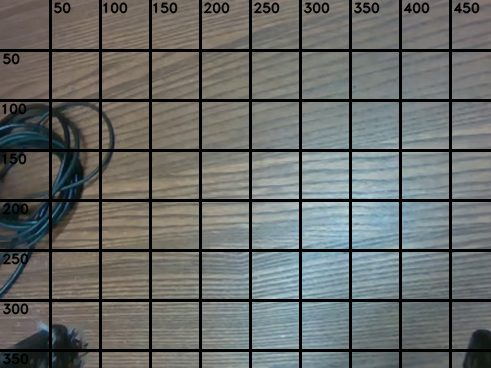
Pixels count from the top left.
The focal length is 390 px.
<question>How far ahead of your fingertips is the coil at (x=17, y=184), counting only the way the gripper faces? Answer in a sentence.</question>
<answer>Along the gripper's pointing direction, the coil at (x=17, y=184) lies ahead of the fingertips by 28.4 cm.</answer>
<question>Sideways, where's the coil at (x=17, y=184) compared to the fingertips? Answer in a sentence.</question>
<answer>The arm's lateral step to align the jaws with the coil at (x=17, y=184) is 25.9 cm to the left.</answer>
